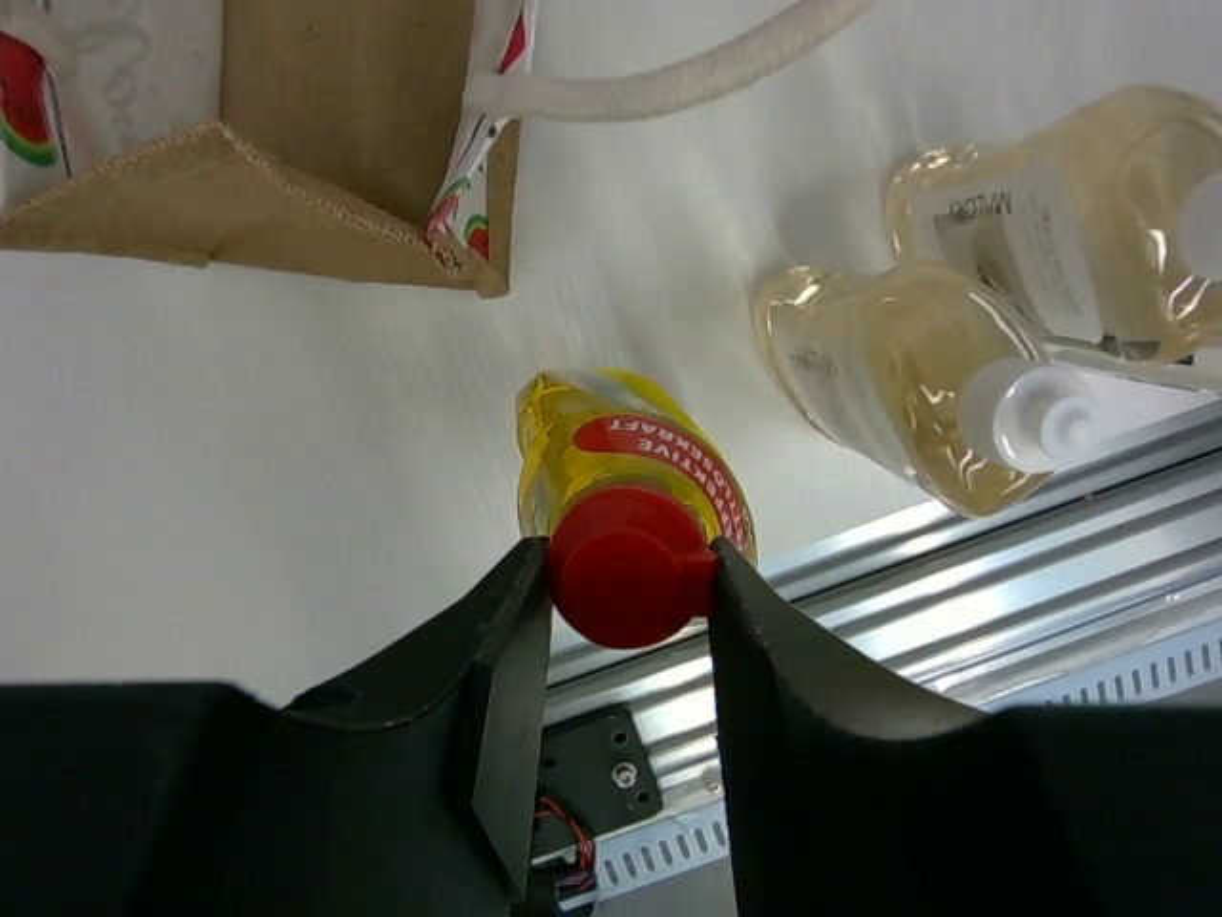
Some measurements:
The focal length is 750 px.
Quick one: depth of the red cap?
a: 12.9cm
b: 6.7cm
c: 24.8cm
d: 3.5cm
a
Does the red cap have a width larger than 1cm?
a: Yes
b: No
a
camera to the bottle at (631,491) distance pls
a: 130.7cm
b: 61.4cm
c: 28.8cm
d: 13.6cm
d
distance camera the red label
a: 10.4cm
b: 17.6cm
b
